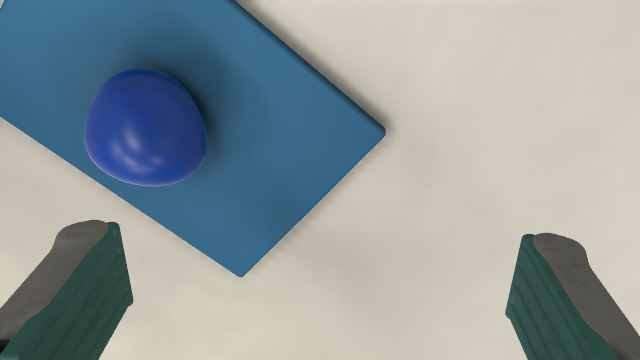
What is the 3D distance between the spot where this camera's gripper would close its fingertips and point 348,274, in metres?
0.231

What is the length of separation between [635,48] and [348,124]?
157mm

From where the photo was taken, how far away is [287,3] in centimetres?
28.0

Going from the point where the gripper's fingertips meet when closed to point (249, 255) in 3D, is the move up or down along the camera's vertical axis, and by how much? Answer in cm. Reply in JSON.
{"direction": "down", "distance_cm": 2.7}

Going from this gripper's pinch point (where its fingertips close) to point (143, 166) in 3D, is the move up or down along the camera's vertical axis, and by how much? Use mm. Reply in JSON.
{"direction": "up", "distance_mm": 28}

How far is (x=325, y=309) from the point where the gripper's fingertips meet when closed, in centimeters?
25.1

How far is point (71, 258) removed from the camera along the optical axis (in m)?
0.115

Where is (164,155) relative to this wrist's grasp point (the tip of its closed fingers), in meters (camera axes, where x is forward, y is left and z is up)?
(0.120, 0.074, 0.033)

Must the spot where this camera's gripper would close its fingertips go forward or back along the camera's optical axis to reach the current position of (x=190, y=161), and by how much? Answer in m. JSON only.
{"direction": "forward", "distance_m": 0.133}

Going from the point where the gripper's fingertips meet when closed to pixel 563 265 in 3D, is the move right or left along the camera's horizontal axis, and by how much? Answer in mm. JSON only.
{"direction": "right", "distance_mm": 53}

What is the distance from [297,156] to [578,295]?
0.217 m

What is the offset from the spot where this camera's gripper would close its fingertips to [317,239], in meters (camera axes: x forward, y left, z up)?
(0.214, 0.001, -0.017)

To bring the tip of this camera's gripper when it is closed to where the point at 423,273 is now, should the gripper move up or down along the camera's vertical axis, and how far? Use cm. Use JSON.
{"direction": "down", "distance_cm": 4.1}

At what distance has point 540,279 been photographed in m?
0.115

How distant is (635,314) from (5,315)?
0.389 metres

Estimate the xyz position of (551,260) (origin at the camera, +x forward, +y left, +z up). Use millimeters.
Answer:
(117, -50, -18)

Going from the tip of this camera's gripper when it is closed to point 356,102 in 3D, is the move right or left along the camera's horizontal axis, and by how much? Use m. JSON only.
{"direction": "right", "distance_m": 0.021}

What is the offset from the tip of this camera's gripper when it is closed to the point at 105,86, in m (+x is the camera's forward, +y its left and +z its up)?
(0.122, 0.102, 0.066)

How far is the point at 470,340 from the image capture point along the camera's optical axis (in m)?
0.384

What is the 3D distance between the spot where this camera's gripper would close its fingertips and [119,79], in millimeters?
169
